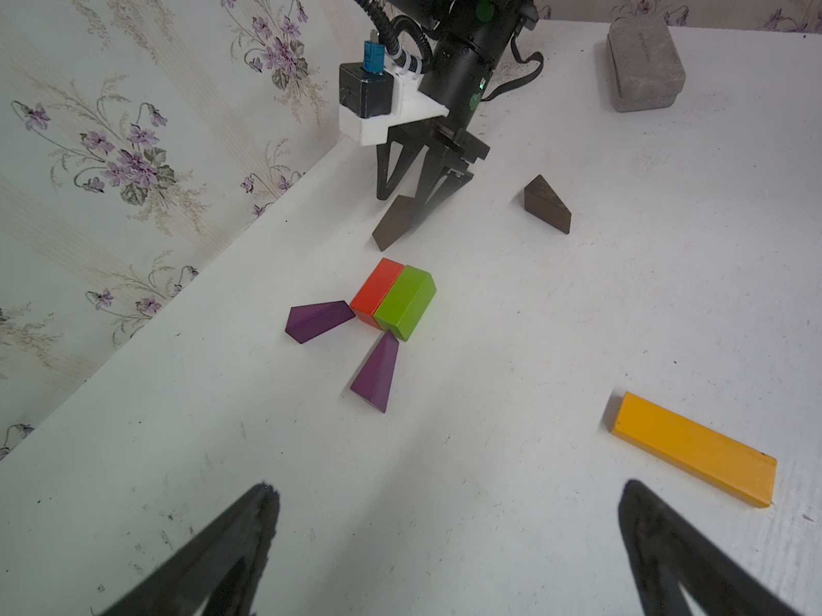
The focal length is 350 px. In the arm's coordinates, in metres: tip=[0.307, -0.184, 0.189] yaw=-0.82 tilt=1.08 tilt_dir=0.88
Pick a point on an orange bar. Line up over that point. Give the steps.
Orange bar: pixel (712, 456)
Where the gripper would land: (511, 531)
Error right in the image ≈ 0.135 m
Error up in the image ≈ 0.037 m
Image right, in the arm's axes = (cos(yaw), sin(yaw)) = (cos(-0.82), sin(-0.82)) = (0.682, -0.731)
Image up, in the arm's axes = (-sin(yaw), cos(yaw)) = (0.731, 0.682)
Move = error right × image right + error up × image up = 0.135 × (0.682, -0.731) + 0.037 × (0.731, 0.682) = (0.119, -0.073) m
New position = tip + move = (0.307, -0.184) + (0.119, -0.073) = (0.426, -0.257) m
Length of the move = √(0.119² + (-0.073)²) = 0.140 m
Lined up before the move (within 0.02 m)? 0.140 ≥ 0.02, so no
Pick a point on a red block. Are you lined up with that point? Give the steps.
Red block: pixel (366, 302)
Where the gripper would land: (511, 531)
Error right in the image ≈ -0.115 m
Error up in the image ≈ 0.176 m
Image right, in the arm's axes = (cos(yaw), sin(yaw)) = (cos(-0.82), sin(-0.82)) = (0.682, -0.731)
Image up, in the arm's axes = (-sin(yaw), cos(yaw)) = (0.731, 0.682)
Move = error right × image right + error up × image up = -0.115 × (0.682, -0.731) + 0.176 × (0.731, 0.682) = (0.050, 0.204) m
New position = tip + move = (0.307, -0.184) + (0.050, 0.204) = (0.357, 0.020) m
Length of the move = √(0.050² + 0.204²) = 0.210 m
Lined up (within 0.02 m)? 0.210 ≥ 0.02, so no
